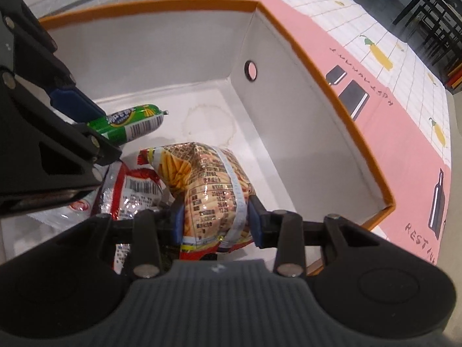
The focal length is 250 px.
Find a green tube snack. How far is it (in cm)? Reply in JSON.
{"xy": [125, 125], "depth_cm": 16.0}
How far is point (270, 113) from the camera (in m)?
0.241
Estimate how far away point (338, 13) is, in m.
0.548
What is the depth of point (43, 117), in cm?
7.3
